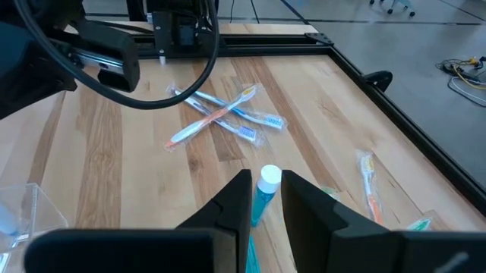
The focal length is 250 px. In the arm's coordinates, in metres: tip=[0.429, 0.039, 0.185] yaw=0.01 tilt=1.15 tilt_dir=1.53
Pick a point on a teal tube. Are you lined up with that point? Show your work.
Teal tube: pixel (263, 192)
Spot straight below the gripper: below the image
Gap right in the image ≈ 0.026 m
Gap up in the image ≈ 0.075 m
Image right, in the arm's axes = (cos(yaw), sin(yaw)) = (cos(0.01), sin(0.01)) = (1.000, 0.010)
Image up, in the arm's axes = (-sin(yaw), cos(yaw)) = (-0.010, 1.000)
Move = gap right × image right + gap up × image up = 0.026 × (1.000, 0.010) + 0.075 × (-0.010, 1.000) = (0.025, 0.075) m
Goal = tip + move = (0.429, 0.039) + (0.025, 0.075) = (0.454, 0.114) m
Length of the move = √(0.025² + 0.075²) = 0.079 m
Lined up (within 0.02 m)? 0.079 ≥ 0.02, so no
